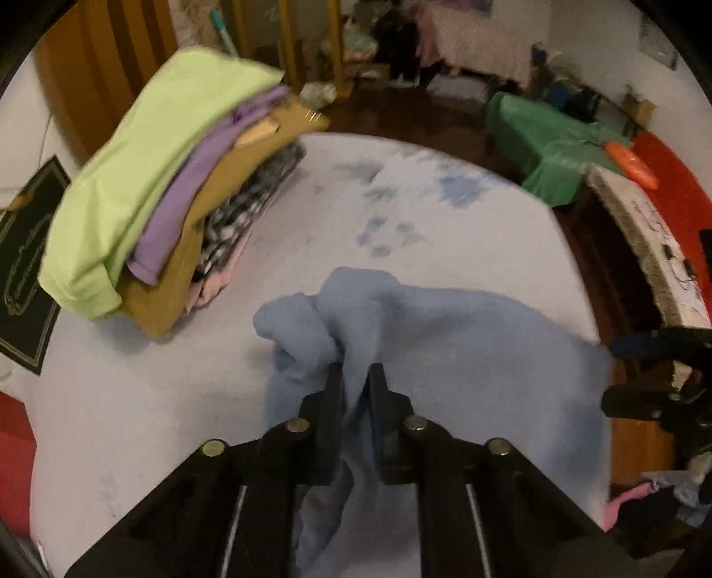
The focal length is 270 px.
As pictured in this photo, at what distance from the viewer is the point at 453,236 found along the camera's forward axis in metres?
0.249

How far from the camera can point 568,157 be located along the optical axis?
1.035 m

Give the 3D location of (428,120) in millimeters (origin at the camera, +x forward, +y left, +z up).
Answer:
(2027, -684, 1646)

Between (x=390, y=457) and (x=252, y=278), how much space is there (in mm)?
203

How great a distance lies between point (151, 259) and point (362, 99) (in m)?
3.057

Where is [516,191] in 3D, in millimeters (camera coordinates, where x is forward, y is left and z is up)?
(290, -212, 144)

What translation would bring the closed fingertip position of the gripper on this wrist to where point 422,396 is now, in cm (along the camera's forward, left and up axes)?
(0.5, -3.7, -1.5)

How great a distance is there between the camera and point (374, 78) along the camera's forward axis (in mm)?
2514

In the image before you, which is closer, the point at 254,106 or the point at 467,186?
the point at 254,106

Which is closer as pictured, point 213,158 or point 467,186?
point 213,158

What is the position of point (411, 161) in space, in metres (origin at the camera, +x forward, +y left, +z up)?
(0.317, -0.076, 0.182)

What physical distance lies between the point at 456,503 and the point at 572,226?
6.370 feet

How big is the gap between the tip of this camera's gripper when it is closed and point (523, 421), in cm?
10.9

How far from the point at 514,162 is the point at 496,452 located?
1909 millimetres

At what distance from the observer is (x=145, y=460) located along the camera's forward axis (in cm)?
15.0

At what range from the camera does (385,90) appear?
2521mm

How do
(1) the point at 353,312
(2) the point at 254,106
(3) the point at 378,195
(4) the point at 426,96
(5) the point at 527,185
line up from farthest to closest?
(4) the point at 426,96 > (5) the point at 527,185 > (3) the point at 378,195 > (2) the point at 254,106 > (1) the point at 353,312

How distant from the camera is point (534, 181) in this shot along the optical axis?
1.187m

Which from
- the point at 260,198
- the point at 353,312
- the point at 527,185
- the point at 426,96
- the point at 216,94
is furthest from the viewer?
the point at 426,96

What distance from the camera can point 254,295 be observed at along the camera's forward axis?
22.3 centimetres

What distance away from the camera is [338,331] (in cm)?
12.0

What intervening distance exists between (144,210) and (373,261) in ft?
0.604

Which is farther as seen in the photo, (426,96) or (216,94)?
(426,96)

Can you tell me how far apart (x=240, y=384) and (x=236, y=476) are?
13.2 centimetres

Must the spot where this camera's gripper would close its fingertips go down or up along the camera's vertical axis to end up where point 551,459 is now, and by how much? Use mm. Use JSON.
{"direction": "down", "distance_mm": 68}

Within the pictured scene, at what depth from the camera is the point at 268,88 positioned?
0.584 feet

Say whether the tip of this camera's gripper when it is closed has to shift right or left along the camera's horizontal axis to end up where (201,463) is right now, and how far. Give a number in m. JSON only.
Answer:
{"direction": "left", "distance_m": 0.040}
